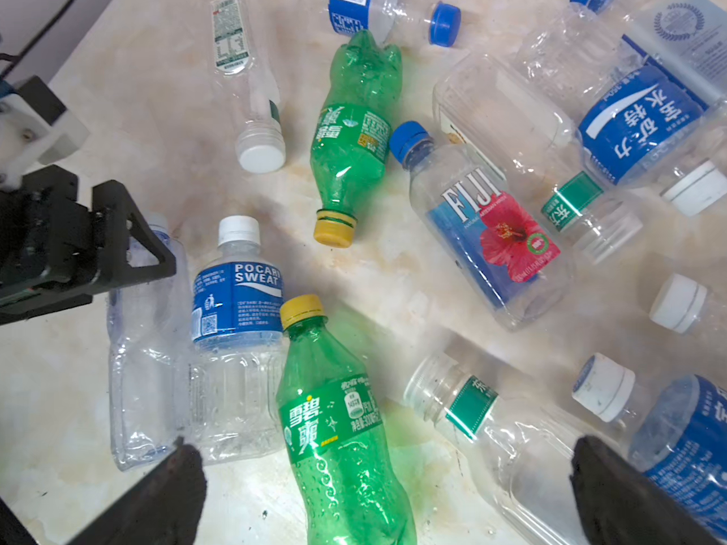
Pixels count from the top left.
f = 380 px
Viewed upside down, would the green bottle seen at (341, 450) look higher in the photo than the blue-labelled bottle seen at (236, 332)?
Yes.
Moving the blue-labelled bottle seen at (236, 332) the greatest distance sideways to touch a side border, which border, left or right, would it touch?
Right.
